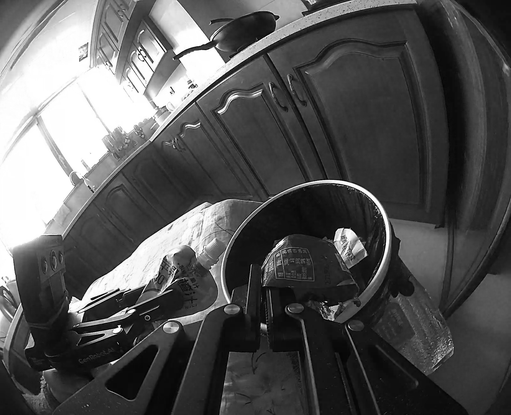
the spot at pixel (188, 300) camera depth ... 0.154 metres.
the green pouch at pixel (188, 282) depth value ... 0.157 metres.
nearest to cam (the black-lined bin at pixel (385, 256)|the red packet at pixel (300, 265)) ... The red packet.
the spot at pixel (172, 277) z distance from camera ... 0.156 metres.
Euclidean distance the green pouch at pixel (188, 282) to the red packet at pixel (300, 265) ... 0.102 metres.
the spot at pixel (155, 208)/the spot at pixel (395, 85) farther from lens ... The spot at pixel (155, 208).
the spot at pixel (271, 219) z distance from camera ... 0.298 metres.
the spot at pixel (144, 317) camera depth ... 0.118 metres.
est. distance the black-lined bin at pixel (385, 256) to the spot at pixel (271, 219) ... 0.184 metres.
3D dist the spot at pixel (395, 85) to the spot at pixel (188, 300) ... 0.585 metres.
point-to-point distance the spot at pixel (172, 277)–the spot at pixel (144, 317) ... 0.046 metres.
